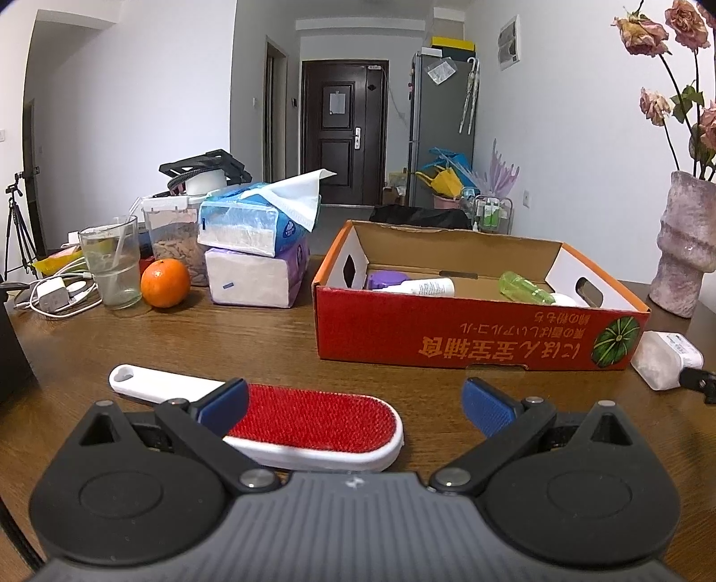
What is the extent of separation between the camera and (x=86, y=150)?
221.7 centimetres

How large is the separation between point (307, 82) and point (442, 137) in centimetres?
241.5

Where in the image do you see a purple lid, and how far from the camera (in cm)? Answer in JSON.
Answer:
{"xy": [382, 280], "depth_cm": 40.0}

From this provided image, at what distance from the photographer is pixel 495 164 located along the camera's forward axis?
2077 millimetres

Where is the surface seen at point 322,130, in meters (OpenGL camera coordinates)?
(-0.453, 2.273, -4.125)

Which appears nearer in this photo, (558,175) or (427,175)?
(558,175)

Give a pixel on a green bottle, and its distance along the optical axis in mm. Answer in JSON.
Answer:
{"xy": [521, 287], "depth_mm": 380}

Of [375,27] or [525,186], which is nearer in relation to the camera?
[525,186]

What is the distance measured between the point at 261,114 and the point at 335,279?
10.545 ft

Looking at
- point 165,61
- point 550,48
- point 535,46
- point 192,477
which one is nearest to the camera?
point 192,477

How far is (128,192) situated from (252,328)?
3023mm

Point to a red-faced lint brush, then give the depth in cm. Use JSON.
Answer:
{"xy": [308, 423], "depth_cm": 18.5}

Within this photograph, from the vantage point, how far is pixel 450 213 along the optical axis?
1451 mm

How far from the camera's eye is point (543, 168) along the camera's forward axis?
1.397 meters

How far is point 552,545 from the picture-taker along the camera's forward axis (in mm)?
35

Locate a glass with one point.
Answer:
(111, 269)

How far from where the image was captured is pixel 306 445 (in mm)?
170

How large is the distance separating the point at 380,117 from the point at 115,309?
4.440 metres

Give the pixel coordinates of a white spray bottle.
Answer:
[420,287]

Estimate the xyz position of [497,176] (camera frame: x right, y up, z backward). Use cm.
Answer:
(96.3, 83.5, -203.7)

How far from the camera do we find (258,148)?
2.937 meters

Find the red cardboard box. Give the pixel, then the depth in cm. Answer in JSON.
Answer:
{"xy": [474, 347], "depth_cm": 26.6}

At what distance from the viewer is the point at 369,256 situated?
18.65 inches
